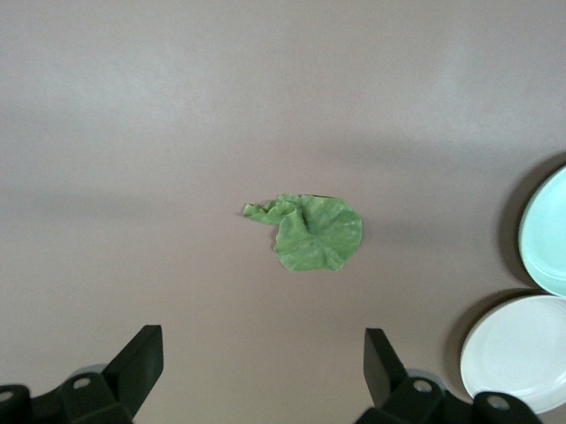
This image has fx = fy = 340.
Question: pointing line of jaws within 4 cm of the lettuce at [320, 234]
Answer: No.

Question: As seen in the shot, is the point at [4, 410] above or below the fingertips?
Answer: Below.

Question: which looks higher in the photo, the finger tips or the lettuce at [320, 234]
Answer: The lettuce at [320, 234].

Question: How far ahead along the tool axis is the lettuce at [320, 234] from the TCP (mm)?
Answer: 280 mm.

